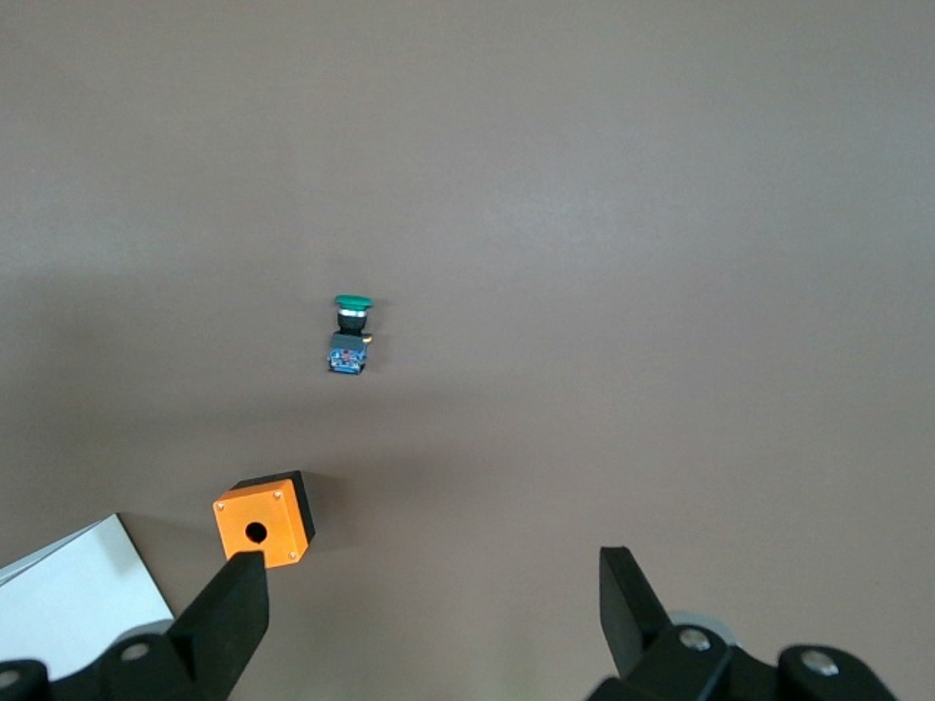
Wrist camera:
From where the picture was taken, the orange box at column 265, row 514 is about 558 millimeters away.
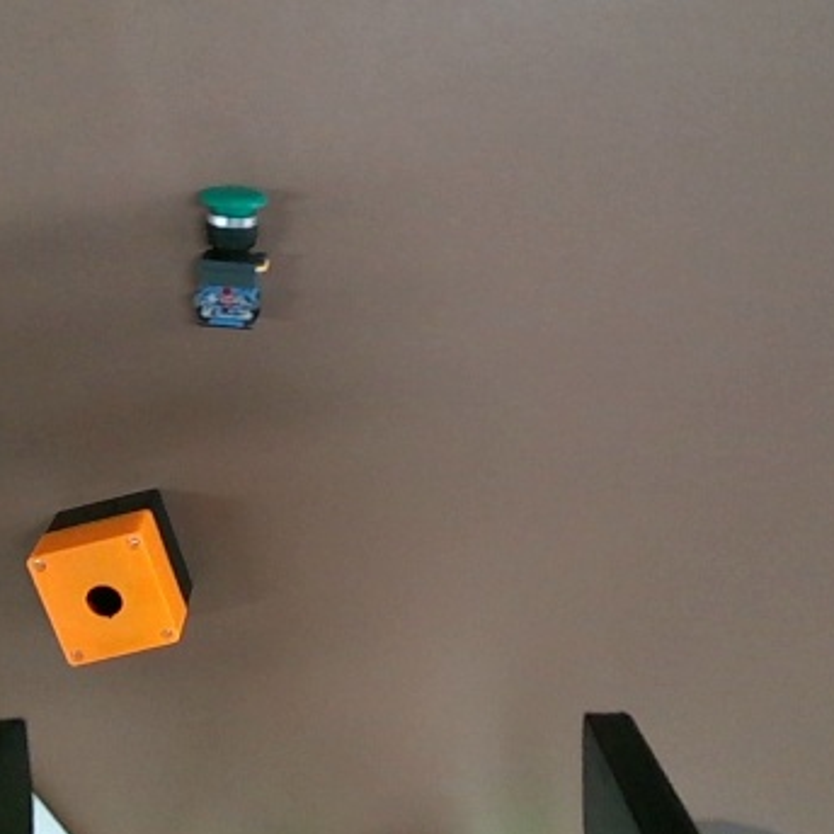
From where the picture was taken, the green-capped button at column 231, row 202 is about 527 millimeters away.
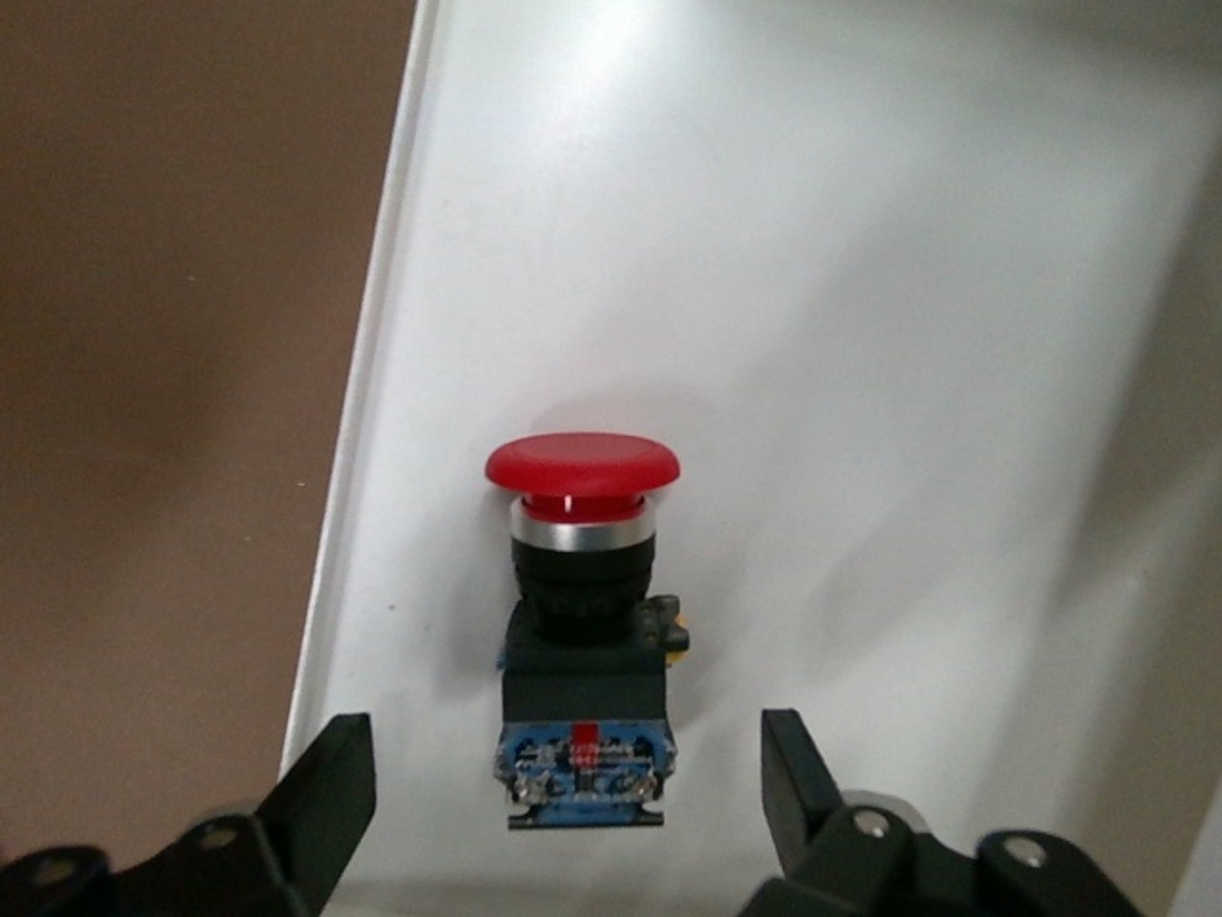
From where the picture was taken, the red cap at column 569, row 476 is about 149 millimeters away.
